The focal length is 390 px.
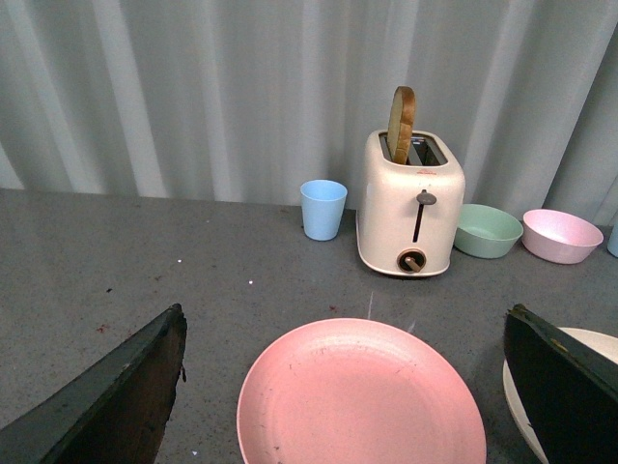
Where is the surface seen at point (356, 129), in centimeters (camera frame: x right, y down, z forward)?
(8.6, -19.3, 68.6)

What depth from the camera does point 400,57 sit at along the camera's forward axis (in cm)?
60.5

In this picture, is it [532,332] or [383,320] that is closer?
[532,332]

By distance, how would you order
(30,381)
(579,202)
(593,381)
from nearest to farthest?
1. (593,381)
2. (30,381)
3. (579,202)

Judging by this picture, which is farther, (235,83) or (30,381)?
(235,83)

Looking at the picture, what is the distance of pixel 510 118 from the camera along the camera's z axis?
66.7 cm

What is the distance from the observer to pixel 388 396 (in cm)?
40.1

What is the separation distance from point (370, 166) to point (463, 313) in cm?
23.6

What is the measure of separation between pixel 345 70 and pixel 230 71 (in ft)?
0.630

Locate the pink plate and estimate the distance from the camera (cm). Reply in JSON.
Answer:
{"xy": [359, 398], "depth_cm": 39.9}

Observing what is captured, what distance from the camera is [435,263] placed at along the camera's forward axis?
0.551 metres

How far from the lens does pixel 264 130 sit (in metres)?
0.704

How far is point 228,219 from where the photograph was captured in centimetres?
70.7

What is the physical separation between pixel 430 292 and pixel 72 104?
27.19 inches

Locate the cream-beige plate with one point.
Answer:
(512, 391)

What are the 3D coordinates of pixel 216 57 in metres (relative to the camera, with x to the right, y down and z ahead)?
(-0.148, -0.291, 0.619)

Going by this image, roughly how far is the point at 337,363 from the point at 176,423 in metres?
0.178

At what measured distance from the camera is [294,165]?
0.718m

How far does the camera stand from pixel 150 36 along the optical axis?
0.625 metres
